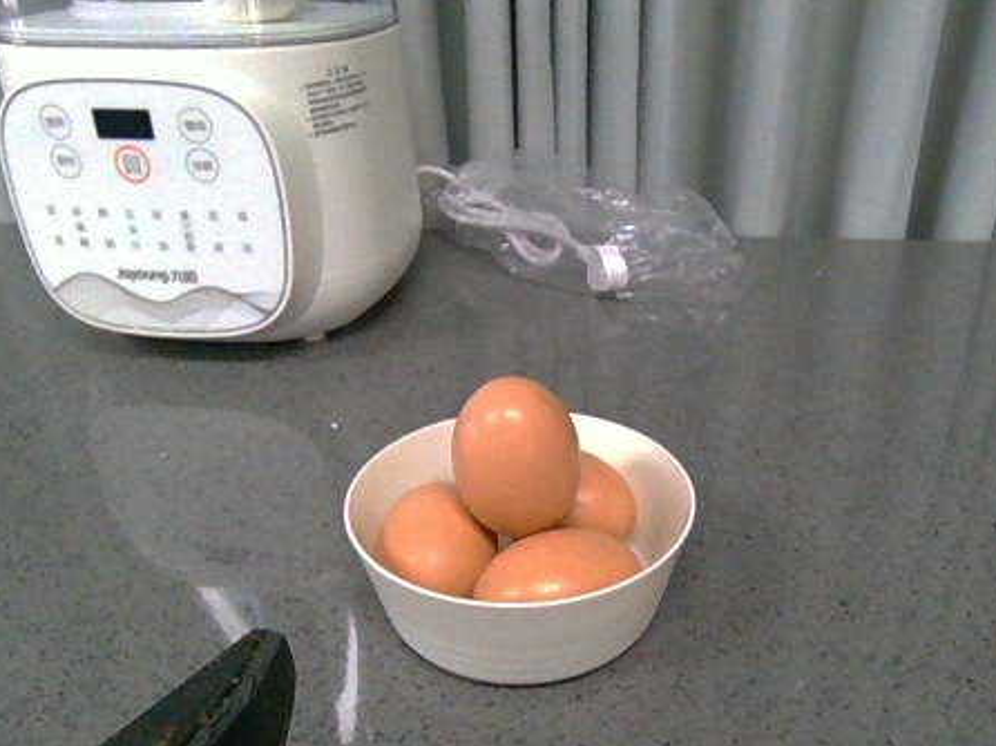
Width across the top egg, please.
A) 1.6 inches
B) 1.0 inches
A

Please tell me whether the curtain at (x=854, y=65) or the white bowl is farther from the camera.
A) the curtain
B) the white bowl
A

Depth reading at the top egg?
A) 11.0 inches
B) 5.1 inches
A

